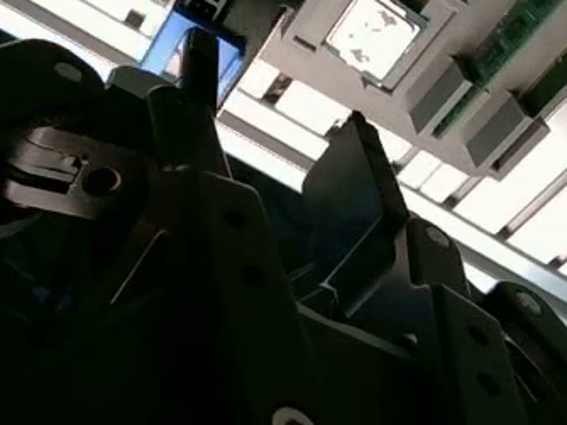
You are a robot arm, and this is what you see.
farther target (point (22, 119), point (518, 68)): point (518, 68)
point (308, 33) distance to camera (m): 0.31
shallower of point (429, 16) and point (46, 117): point (46, 117)
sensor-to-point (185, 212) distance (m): 0.09
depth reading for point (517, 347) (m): 0.12
